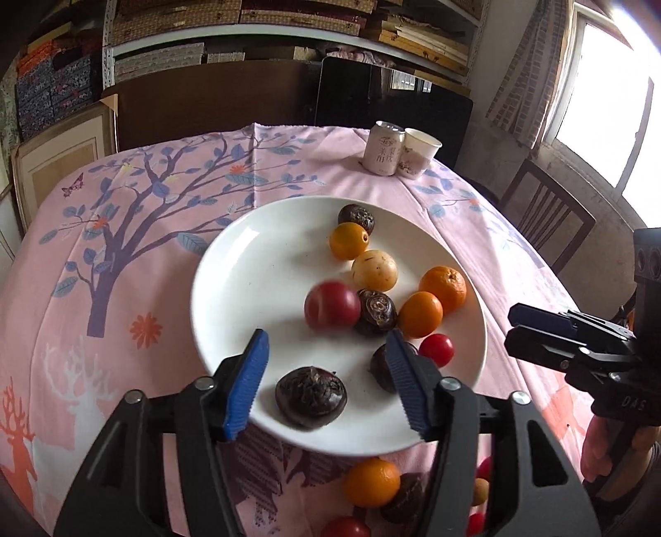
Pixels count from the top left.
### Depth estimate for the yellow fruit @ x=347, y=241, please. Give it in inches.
Approximately 9.2 inches.

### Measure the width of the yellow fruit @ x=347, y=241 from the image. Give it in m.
Approximately 0.038 metres.

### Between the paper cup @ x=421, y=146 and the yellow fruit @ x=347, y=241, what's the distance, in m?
Approximately 0.285 metres.

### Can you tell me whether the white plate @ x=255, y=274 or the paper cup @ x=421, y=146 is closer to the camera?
The white plate.

